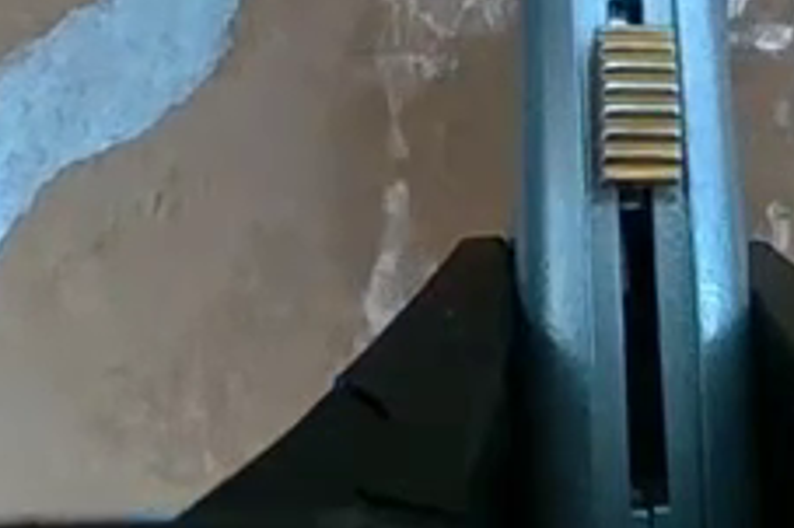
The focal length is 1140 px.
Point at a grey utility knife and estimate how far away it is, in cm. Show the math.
Location: (624, 138)
Endpoints: (527, 181), (736, 169)
Size in pixels = √((736 - 527)² + (181 - 169)²) = 209 px
Real size ≈ 1.6 cm
Depth = focal length · real size / size in pixels = 1140 · 1.6 / 209 = 8.7 cm
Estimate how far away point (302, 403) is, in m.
0.14
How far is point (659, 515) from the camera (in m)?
0.08
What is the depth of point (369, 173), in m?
0.14
